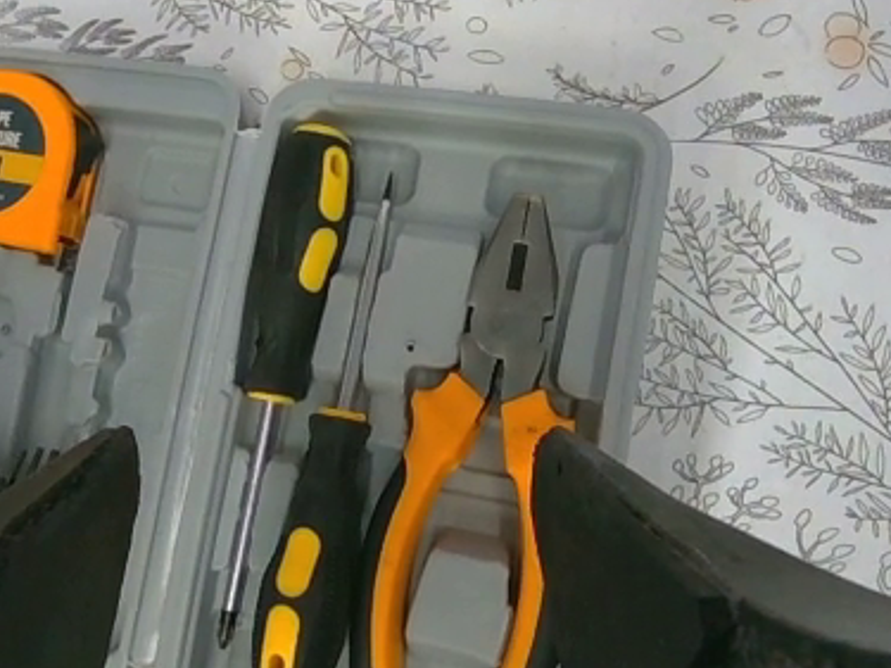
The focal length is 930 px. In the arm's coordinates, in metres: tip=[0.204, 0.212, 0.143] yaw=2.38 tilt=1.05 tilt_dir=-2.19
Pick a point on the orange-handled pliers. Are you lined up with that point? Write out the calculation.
Orange-handled pliers: at (509, 307)
Going straight down, the gripper lands at: (433, 465)
Gap right in the picture ≈ 0.022 m
Gap up in the picture ≈ 0.044 m
Picture right, in the arm's axes = (cos(yaw), sin(yaw)) = (cos(2.38), sin(2.38)) = (-0.724, 0.690)
Picture up, in the arm's axes = (-sin(yaw), cos(yaw)) = (-0.690, -0.724)
Move = gap right · picture right + gap up · picture up = 0.022 · (-0.724, 0.690) + 0.044 · (-0.690, -0.724) = (-0.046, -0.017) m
Goal = tip + move = (0.204, 0.212) + (-0.046, -0.017) = (0.158, 0.195) m
Distance to move = √((-0.046)² + (-0.017)²) = 0.049 m
Lined up (within 0.02 m)? 0.049 ≥ 0.02, so no
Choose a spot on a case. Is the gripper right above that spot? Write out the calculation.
Case: at (141, 355)
Going straight down, the gripper lands at: (433, 465)
Gap right in the picture ≈ -0.096 m
Gap up in the picture ≈ 0.036 m
Picture right, in the arm's axes = (cos(yaw), sin(yaw)) = (cos(2.38), sin(2.38)) = (-0.724, 0.690)
Picture up, in the arm's axes = (-sin(yaw), cos(yaw)) = (-0.690, -0.724)
Move = gap right · picture right + gap up · picture up = -0.096 · (-0.724, 0.690) + 0.036 · (-0.690, -0.724) = (0.045, -0.092) m
Goal = tip + move = (0.204, 0.212) + (0.045, -0.092) = (0.249, 0.120) m
Distance to move = √(0.045² + (-0.092)²) = 0.102 m
Lined up (within 0.02 m)? 0.102 ≥ 0.02, so no
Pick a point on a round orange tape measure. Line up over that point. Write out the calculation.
Round orange tape measure: at (8, 148)
Going straight down, the gripper lands at: (433, 465)
Gap right in the picture ≈ -0.136 m
Gap up in the picture ≈ 0.102 m
Picture right, in the arm's axes = (cos(yaw), sin(yaw)) = (cos(2.38), sin(2.38)) = (-0.724, 0.690)
Picture up, in the arm's axes = (-sin(yaw), cos(yaw)) = (-0.690, -0.724)
Move = gap right · picture right + gap up · picture up = -0.136 · (-0.724, 0.690) + 0.102 · (-0.690, -0.724) = (0.028, -0.168) m
Goal = tip + move = (0.204, 0.212) + (0.028, -0.168) = (0.232, 0.044) m
Distance to move = √(0.028² + (-0.168)²) = 0.170 m
Already lined up (within 0.02 m)? 0.170 ≥ 0.02, so no
